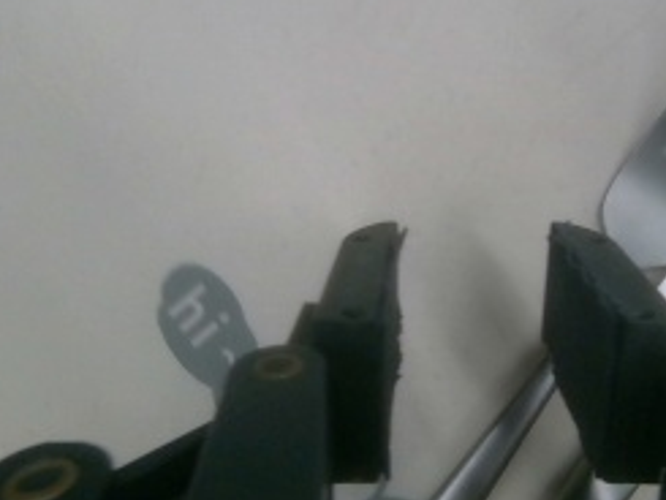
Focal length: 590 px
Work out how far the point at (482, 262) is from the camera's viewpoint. 12.9 centimetres
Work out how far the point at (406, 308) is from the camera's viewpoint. 13.1 centimetres
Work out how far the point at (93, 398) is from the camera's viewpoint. 14.3 centimetres
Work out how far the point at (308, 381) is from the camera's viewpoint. 6.7 centimetres
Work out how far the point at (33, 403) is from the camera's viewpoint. 14.6 centimetres
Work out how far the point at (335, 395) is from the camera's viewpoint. 7.5 centimetres
